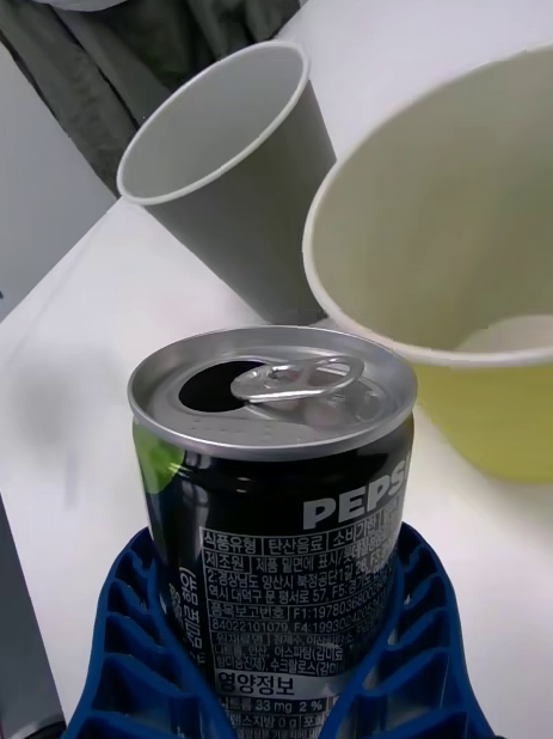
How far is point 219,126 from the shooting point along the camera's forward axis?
48.3 cm

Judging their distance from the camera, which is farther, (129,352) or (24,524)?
(129,352)

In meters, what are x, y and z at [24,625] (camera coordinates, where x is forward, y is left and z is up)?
(0.478, 0.261, -0.266)

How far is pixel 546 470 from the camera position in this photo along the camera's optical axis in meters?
0.326

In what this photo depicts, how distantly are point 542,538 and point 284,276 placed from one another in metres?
0.309

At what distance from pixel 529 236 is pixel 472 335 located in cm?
10.1

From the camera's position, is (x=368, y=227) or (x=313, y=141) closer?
(x=368, y=227)

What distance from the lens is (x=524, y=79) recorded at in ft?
0.869

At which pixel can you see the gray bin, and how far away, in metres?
[231,165], 0.342 metres

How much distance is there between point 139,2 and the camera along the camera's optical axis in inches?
42.36

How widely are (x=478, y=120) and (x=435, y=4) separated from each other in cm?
73.5

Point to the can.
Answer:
(280, 487)

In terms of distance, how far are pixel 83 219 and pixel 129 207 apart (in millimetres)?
318

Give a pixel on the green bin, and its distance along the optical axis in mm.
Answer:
[471,273], 372 mm

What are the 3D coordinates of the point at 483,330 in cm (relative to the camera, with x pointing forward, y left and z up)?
(41.4, -18.2, 3.4)

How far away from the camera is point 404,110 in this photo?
11.04 inches

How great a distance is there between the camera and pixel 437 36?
747 millimetres

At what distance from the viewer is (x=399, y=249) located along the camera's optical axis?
1.092 feet

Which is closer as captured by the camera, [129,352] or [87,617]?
[87,617]

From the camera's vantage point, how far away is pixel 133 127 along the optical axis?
118.3cm
